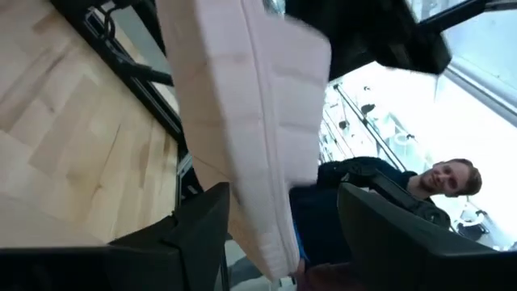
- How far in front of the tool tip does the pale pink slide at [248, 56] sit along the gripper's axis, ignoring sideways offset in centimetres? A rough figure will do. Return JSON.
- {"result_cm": 2}
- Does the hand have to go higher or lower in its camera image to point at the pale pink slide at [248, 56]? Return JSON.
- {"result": "up"}
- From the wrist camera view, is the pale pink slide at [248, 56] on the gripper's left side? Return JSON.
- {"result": true}
